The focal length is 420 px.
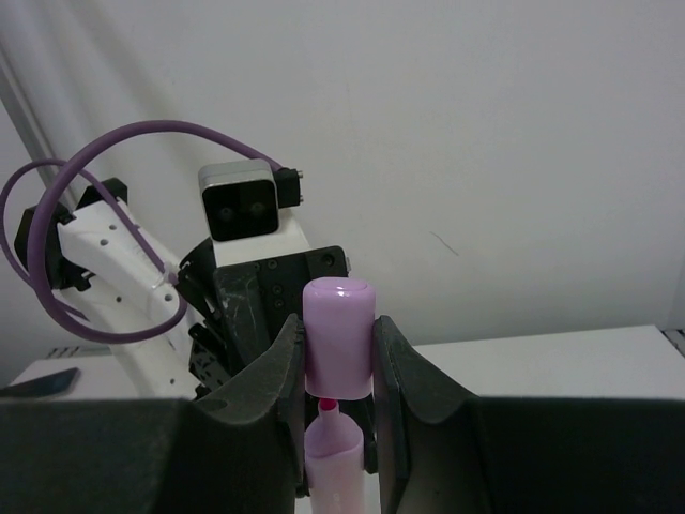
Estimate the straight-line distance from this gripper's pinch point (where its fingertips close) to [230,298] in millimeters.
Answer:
97

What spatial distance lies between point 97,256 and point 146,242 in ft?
0.144

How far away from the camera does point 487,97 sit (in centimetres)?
67.5

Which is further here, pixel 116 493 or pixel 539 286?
pixel 539 286

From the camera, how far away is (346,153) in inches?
29.09

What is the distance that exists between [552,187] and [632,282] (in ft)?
0.875

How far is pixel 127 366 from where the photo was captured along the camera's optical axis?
1.640ft

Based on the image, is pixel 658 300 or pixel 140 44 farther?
pixel 658 300

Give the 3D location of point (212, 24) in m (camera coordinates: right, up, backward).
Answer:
(-0.212, 0.370, -0.655)

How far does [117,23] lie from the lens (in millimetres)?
665

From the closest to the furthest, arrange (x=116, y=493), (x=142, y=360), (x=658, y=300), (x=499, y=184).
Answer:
1. (x=116, y=493)
2. (x=142, y=360)
3. (x=499, y=184)
4. (x=658, y=300)

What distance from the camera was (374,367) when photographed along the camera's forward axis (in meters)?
0.138

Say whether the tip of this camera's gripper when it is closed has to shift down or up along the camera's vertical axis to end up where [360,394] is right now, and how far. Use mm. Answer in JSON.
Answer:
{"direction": "down", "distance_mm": 20}

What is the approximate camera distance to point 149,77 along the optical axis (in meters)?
0.702

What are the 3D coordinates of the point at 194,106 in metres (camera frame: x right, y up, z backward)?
(-0.264, 0.264, -0.720)

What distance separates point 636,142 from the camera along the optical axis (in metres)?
0.689

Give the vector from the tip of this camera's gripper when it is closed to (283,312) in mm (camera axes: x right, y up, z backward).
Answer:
(-34, -6, -89)

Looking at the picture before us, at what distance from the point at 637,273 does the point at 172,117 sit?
90.9cm

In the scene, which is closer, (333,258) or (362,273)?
(333,258)

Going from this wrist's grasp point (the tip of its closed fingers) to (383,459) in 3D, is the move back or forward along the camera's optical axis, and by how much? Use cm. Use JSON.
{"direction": "back", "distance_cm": 3.7}

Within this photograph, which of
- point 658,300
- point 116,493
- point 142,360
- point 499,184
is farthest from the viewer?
point 658,300

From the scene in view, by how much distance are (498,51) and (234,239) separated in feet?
1.898

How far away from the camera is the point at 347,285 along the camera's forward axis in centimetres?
13.2

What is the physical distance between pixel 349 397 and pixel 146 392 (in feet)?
1.513

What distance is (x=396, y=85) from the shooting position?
0.677 m

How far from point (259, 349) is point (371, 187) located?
585 mm

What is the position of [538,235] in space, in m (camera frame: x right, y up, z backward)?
(0.357, 0.046, -0.782)
